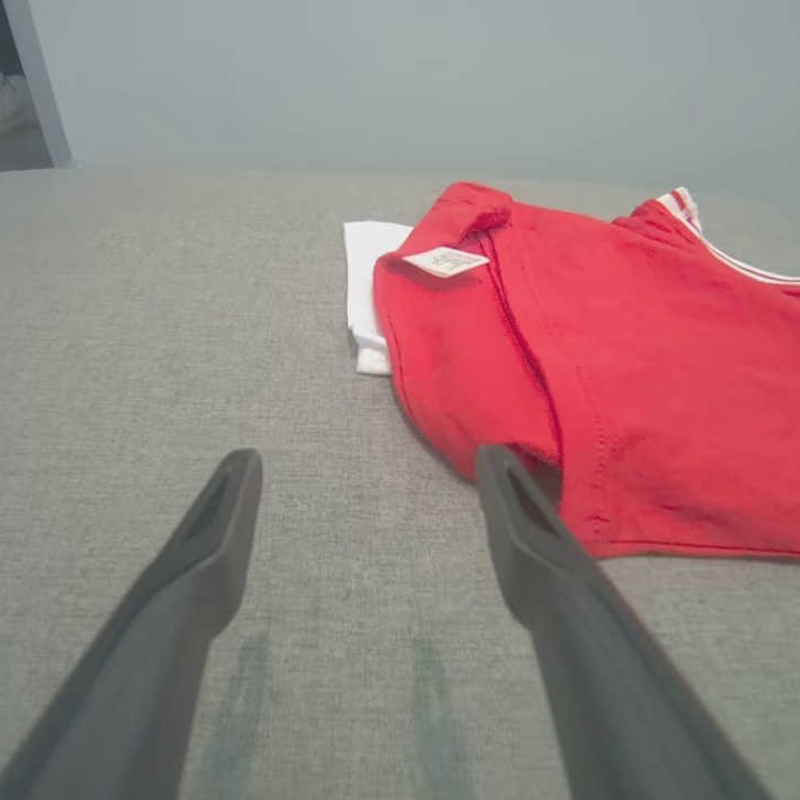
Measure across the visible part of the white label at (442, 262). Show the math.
Physical span ≈ 3.6 cm
Edges: (408, 262), (487, 262)
Span in the image = 487 - 408 = 79 px
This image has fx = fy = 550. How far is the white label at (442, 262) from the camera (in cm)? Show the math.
Depth = focal length × physical span / span in the image = 550 × 3.6 / 79 = 25.1 cm
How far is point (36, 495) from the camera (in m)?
0.178
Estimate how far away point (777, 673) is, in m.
0.153
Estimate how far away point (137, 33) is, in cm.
58.6
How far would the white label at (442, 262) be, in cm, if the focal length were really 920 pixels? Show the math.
Depth = focal length × physical span / span in the image = 920 × 3.6 / 79 = 41.9 cm
